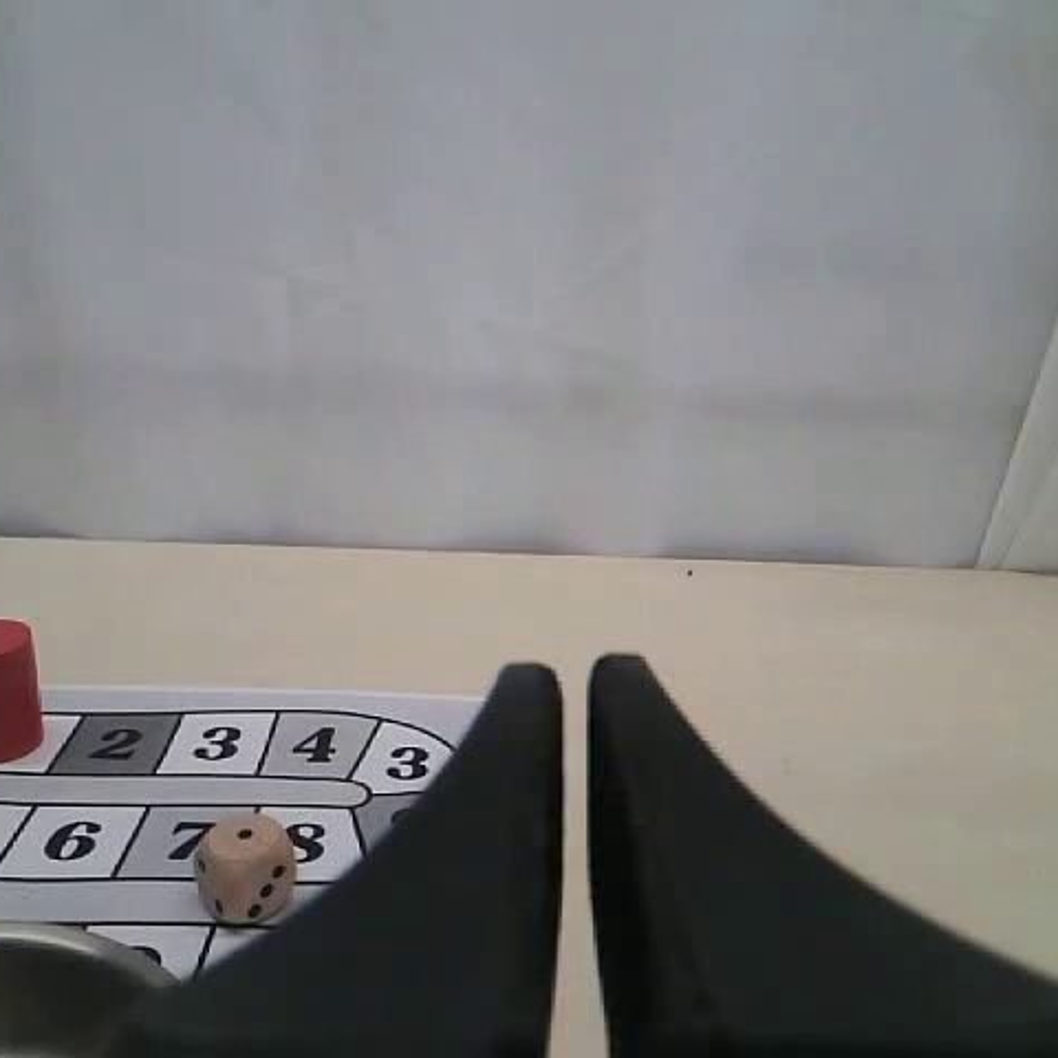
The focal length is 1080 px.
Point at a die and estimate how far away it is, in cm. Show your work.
Location: (241, 869)
Opposite edges: (195, 868), (296, 868)
Size in pixels = 296 - 195 = 101 px
True size ≈ 3.7 cm
Distance from the camera = focal length * true size / size in pixels = 1080 * 3.7 / 101 = 39.6 cm
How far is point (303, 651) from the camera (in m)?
0.596
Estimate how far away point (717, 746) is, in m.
0.531
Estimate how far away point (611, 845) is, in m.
0.095
